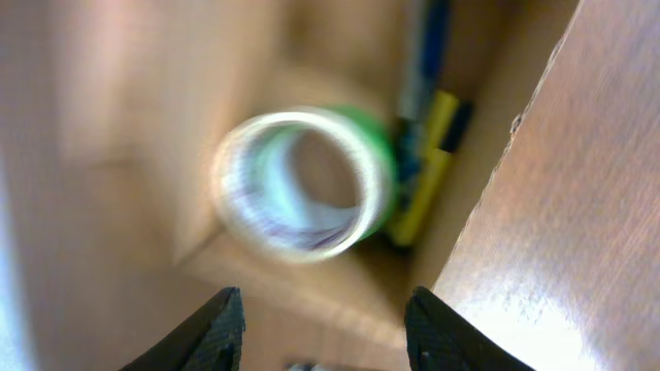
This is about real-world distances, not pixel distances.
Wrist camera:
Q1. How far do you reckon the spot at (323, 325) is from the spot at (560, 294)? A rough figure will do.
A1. 20cm

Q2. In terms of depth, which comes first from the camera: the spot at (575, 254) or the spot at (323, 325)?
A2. The spot at (575, 254)

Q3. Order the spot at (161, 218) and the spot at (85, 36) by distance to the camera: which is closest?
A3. The spot at (85, 36)

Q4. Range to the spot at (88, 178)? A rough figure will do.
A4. 32cm

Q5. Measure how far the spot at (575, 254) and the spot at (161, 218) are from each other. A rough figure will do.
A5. 35cm

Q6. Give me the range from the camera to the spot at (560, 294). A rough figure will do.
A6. 26cm

